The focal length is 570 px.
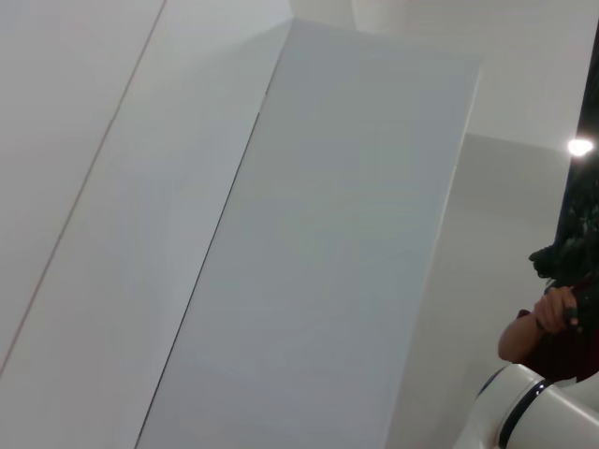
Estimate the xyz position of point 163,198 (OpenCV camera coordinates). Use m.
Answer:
(-0.198, -0.043, 0.869)

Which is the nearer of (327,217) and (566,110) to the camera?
(327,217)

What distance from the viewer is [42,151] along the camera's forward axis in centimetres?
61.0

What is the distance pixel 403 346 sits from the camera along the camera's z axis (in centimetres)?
98.5

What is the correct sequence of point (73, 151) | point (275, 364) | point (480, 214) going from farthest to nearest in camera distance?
1. point (480, 214)
2. point (275, 364)
3. point (73, 151)

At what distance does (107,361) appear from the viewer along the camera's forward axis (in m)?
0.811

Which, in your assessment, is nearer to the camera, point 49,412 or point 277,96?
point 49,412

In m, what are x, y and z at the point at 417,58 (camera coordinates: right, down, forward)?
(0.254, -0.345, 1.170)

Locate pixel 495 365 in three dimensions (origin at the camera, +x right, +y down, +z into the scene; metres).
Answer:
(0.679, 0.464, 1.929)

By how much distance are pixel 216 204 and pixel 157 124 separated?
0.882ft

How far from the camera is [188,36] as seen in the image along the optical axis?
2.783 ft

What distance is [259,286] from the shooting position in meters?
1.041

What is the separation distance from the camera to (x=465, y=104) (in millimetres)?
1129

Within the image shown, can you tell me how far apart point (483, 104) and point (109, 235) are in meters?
1.861

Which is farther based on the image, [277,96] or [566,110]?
[566,110]

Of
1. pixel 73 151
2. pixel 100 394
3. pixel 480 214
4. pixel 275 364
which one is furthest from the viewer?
pixel 480 214

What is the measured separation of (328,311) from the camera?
1.016m

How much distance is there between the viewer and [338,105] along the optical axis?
1.154 meters

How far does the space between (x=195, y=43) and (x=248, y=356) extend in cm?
52.7

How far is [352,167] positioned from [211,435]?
1.798 ft

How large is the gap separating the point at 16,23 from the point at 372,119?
0.726 m

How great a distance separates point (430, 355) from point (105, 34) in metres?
1.632

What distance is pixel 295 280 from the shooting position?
104.1 centimetres
